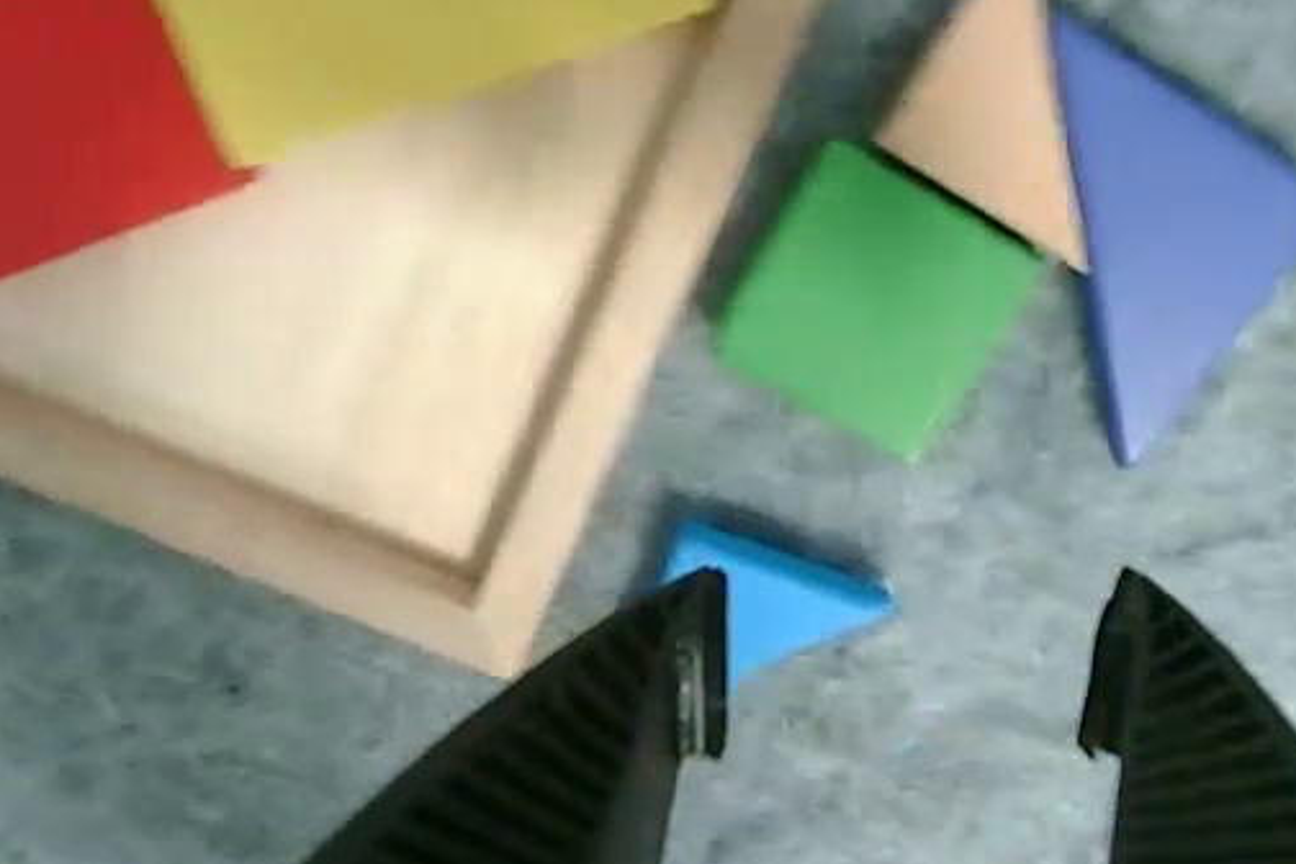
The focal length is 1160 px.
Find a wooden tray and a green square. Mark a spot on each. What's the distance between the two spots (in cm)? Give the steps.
Wooden tray: pixel (353, 381), depth ≈ 17.7 cm
Green square: pixel (873, 304), depth ≈ 16.5 cm
Difference in the image plane ≈ 7.9 cm
Depth difference = 17.7 - 16.5 = 1.2 cm
Total distance = sqrt(difference in the image plane^2 + depth difference^2) = sqrt(7.9^2 + 1.2^2) = 8.0 cm
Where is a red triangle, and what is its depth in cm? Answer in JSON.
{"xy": [86, 145], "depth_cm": 15.9}
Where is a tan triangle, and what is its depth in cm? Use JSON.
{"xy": [975, 119], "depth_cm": 15.7}
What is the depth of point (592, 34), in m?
0.154
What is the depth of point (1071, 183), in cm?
16.0
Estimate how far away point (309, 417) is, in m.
0.179
